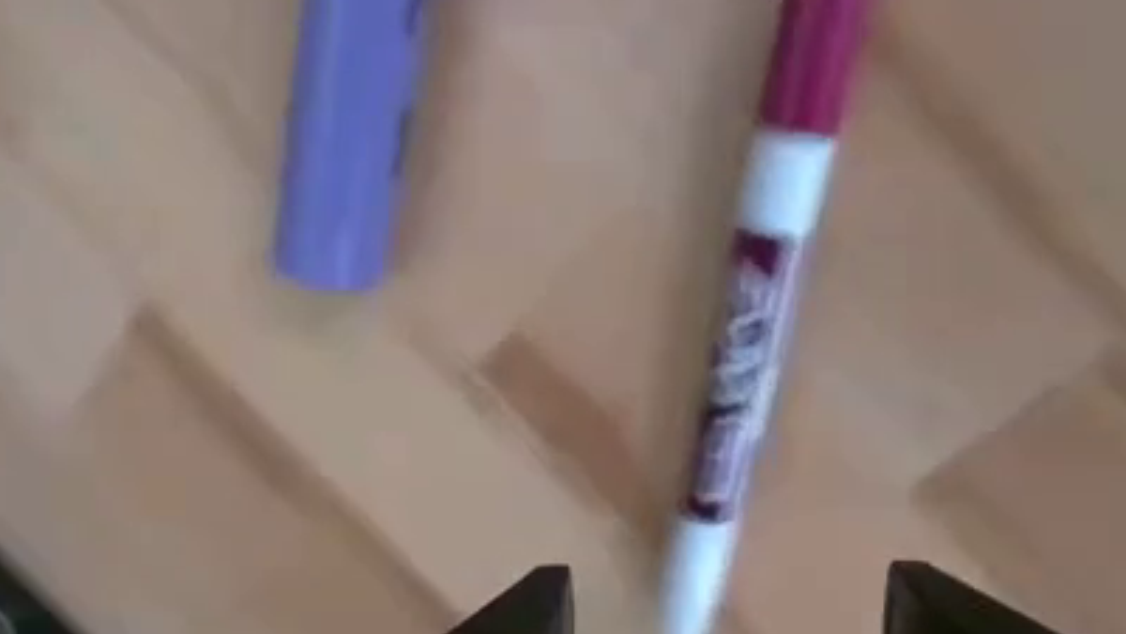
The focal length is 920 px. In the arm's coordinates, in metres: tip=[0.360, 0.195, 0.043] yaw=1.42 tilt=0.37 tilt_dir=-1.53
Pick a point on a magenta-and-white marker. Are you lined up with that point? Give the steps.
Magenta-and-white marker: at (755, 331)
Going straight down, the gripper lands at: (820, 443)
Error right in the picture: about -0.010 m
Error up in the picture: about 0.021 m
Picture right, in the arm's axes = (cos(yaw), sin(yaw)) = (cos(1.42), sin(1.42)) = (0.150, 0.989)
Picture up, in the arm's axes = (-sin(yaw), cos(yaw)) = (-0.989, 0.150)
Move = error right * picture right + error up * picture up = -0.010 * (0.150, 0.989) + 0.021 * (-0.989, 0.150) = (-0.022, -0.007) m
New position = tip + move = (0.360, 0.195) + (-0.022, -0.007) = (0.338, 0.188) m
Distance to move = sqrt((-0.022)^2 + (-0.007)^2) = 0.023 m
Lined up (within 0.02 m)? 0.023 >= 0.02, so no
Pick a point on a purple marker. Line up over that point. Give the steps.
Purple marker: at (358, 105)
Going straight down, the gripper lands at: (820, 443)
Error right in the picture: about -0.069 m
Error up in the picture: about 0.051 m
Picture right, in the arm's axes = (cos(yaw), sin(yaw)) = (cos(1.42), sin(1.42)) = (0.150, 0.989)
Picture up, in the arm's axes = (-sin(yaw), cos(yaw)) = (-0.989, 0.150)
Move = error right * picture right + error up * picture up = -0.069 * (0.150, 0.989) + 0.051 * (-0.989, 0.150) = (-0.061, -0.061) m
New position = tip + move = (0.360, 0.195) + (-0.061, -0.061) = (0.299, 0.134) m
Distance to move = sqrt((-0.061)^2 + (-0.061)^2) = 0.086 m
Lined up already (within 0.02 m)? 0.086 >= 0.02, so no
